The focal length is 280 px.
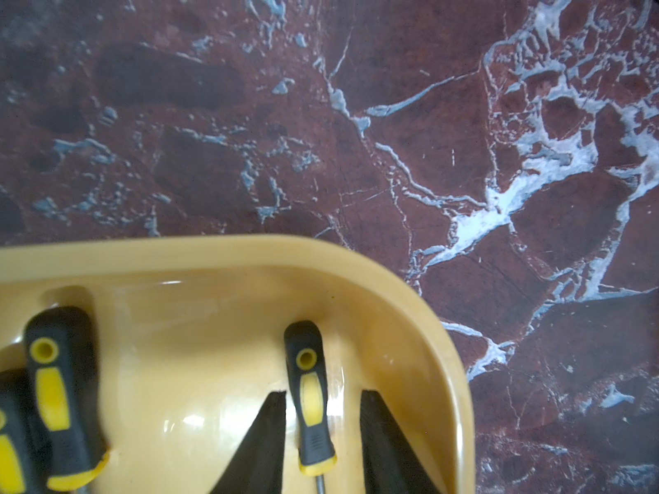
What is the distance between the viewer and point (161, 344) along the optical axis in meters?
0.110

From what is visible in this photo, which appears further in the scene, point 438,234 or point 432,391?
point 438,234

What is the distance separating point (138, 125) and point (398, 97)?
0.361 feet

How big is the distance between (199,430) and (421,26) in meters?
0.194

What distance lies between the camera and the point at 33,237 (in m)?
0.101

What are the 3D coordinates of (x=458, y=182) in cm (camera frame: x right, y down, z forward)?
(6.3, -3.0, 13.7)

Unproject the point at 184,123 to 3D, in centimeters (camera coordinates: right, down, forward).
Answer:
(-5.8, -4.6, 10.9)

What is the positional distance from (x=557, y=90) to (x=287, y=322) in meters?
0.173

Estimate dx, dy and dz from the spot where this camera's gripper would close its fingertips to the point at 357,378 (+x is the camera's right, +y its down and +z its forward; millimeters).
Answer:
(15, 5, 28)

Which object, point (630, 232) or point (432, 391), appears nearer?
point (432, 391)

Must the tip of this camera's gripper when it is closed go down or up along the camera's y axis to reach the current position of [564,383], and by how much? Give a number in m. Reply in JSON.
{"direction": "down", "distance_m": 0.023}

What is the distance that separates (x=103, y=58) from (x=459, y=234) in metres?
0.166

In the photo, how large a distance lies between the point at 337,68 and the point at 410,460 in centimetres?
13.2

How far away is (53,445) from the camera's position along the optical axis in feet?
0.316

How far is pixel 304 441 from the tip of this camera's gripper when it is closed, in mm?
29

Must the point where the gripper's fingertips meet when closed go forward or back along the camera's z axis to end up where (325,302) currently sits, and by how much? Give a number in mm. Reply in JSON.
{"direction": "forward", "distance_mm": 27}

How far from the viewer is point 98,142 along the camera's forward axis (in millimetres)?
103

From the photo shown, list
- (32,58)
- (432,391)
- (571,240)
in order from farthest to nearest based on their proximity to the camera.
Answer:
(571,240) > (32,58) > (432,391)

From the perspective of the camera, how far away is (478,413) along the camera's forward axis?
5.96 inches

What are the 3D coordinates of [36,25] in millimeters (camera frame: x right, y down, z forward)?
(-105, -74, 96)

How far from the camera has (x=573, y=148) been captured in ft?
0.491

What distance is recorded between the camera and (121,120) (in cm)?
10.4

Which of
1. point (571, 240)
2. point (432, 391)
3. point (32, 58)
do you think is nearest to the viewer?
point (432, 391)

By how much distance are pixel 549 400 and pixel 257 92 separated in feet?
0.708

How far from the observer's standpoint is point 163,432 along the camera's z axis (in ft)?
0.373

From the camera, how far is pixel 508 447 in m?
0.158

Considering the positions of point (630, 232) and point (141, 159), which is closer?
point (141, 159)
